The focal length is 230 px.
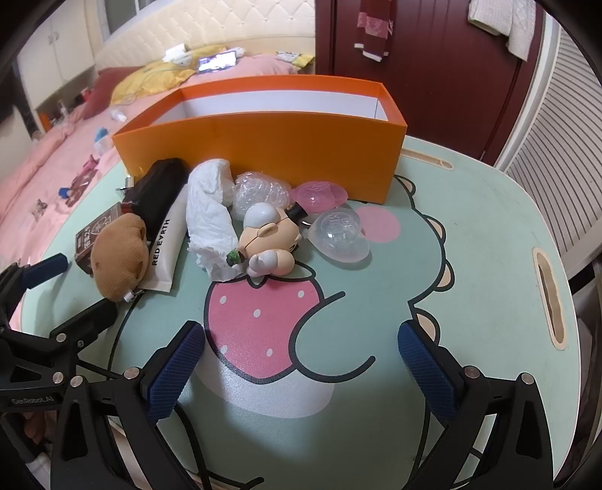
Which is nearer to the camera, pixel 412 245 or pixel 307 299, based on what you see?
pixel 307 299

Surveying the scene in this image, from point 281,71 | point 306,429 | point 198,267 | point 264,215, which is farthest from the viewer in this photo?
point 281,71

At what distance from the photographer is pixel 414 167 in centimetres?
20.3

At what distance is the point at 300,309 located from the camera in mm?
123

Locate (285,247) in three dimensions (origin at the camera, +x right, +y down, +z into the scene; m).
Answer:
(-0.008, -0.005, 0.121)

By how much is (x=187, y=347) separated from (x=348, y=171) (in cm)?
14.6

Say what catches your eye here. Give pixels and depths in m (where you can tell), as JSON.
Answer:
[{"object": "dark red wardrobe", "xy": [433, 75]}, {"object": "small cartoon-printed desk", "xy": [470, 211], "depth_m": 0.170}]

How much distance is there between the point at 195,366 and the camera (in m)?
0.103

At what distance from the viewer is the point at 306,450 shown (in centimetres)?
8.0

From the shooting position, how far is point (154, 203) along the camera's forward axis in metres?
0.134

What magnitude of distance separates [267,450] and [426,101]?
972 mm

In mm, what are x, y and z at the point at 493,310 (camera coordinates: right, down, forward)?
(133, 37, 117)

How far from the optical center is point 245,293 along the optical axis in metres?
0.128

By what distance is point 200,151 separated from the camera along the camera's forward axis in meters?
0.154

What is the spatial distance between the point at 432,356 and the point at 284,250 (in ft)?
0.283

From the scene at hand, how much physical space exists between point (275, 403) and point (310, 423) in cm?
2.0

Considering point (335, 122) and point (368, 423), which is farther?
point (335, 122)

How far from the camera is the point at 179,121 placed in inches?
5.20
